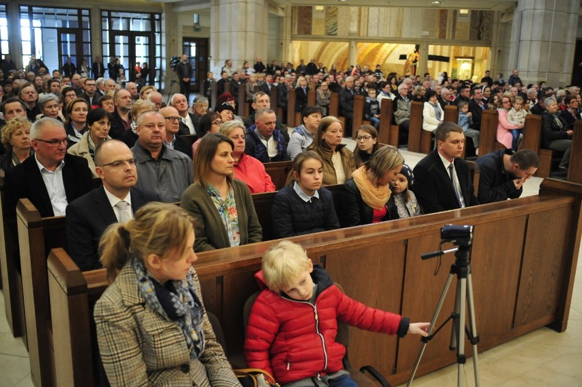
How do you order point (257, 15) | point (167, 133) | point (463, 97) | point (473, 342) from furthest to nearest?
point (257, 15), point (463, 97), point (167, 133), point (473, 342)

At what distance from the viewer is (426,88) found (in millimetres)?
12516

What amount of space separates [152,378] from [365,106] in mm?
9662

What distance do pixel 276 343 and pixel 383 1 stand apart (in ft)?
58.4

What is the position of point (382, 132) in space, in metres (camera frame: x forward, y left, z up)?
(10.61, -1.67, 1.13)

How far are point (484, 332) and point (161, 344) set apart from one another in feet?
7.43

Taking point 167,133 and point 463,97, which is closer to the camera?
point 167,133

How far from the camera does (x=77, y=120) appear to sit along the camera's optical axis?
525 centimetres

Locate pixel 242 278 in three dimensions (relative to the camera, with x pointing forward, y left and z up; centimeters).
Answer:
(236, 20, -35)

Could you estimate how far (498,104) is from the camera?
10.1m

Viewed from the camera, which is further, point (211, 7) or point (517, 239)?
point (211, 7)

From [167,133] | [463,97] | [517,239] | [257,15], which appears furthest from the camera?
[257,15]

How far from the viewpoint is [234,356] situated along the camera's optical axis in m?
2.39

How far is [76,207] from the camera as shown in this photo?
8.88 feet

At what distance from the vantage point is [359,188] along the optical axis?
3596mm

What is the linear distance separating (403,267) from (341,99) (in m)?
8.97

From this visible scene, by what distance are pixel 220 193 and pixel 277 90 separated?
35.2 feet

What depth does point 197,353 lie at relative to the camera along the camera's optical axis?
1918 mm

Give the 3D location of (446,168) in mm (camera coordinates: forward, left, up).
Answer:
(3908, -1050, 166)

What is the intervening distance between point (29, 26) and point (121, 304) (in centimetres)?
2135

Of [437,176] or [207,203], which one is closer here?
[207,203]

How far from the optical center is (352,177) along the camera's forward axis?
3738 mm

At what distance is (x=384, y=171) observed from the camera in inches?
138
